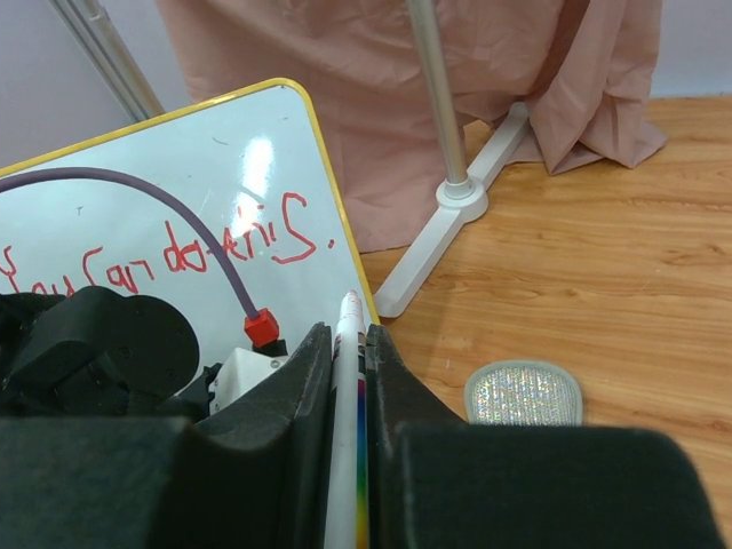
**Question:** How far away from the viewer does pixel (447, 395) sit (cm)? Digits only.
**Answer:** 43.9

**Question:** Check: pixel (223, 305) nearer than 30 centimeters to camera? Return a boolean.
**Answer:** False

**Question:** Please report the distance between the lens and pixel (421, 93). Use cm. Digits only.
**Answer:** 54.2

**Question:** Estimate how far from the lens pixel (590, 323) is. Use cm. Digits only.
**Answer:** 44.6

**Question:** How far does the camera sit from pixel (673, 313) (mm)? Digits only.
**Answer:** 430

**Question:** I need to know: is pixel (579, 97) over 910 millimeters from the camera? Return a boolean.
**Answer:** False

